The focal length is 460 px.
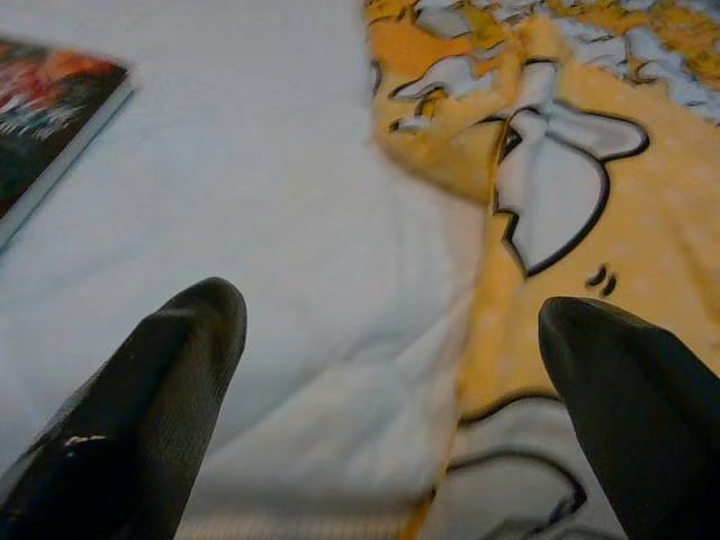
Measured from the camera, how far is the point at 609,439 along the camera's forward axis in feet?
0.259

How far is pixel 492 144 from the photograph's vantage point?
0.294m

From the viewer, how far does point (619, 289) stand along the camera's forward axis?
255 mm

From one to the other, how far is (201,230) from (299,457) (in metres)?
0.133

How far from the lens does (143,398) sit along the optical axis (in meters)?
0.060

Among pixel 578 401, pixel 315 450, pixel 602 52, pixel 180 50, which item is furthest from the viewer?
pixel 602 52

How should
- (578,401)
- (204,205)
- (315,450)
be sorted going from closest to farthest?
(578,401)
(315,450)
(204,205)

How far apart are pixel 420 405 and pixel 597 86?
0.263 meters

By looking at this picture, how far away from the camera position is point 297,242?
0.856ft

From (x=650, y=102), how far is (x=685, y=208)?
0.097 metres

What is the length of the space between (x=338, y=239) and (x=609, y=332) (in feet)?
0.650

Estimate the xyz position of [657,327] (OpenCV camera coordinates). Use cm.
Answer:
(5.3, 1.1, 7.9)

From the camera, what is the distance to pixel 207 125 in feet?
1.052

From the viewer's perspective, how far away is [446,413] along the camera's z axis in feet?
0.761

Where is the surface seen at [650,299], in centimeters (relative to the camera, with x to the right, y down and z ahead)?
(16.6, 1.9, 25.4)

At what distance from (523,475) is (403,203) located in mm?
171

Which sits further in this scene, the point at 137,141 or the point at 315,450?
the point at 137,141

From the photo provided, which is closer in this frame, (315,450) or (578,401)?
(578,401)

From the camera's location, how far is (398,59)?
1.466 feet

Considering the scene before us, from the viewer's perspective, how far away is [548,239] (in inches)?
10.30

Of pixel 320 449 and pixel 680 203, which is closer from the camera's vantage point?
pixel 320 449

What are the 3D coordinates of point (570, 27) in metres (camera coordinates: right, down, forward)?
(0.310, -0.348, 0.650)

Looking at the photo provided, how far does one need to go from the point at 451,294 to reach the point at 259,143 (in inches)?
6.73
